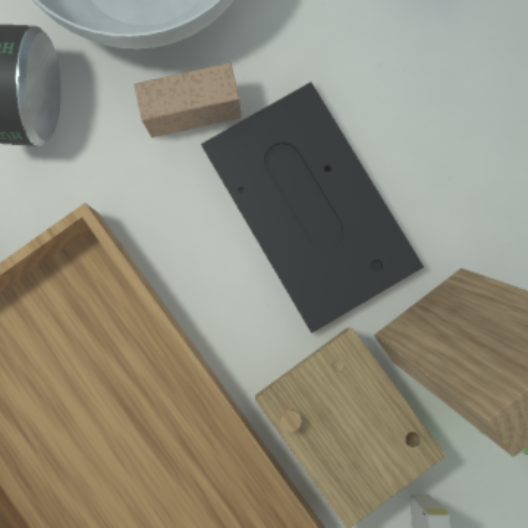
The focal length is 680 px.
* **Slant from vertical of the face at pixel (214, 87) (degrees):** 90
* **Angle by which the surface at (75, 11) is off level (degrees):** 44
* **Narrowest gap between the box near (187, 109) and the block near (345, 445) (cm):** 18.4
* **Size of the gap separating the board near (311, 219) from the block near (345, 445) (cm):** 1.0
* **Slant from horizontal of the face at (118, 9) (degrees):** 1
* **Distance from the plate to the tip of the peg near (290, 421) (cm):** 1.2
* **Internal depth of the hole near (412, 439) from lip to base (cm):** 0.9
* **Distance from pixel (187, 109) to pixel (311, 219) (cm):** 12.5
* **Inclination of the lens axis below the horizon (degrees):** 84
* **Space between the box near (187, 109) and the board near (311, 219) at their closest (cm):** 0.5
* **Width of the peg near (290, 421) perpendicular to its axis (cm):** 1.4
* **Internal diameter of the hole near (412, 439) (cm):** 1.1
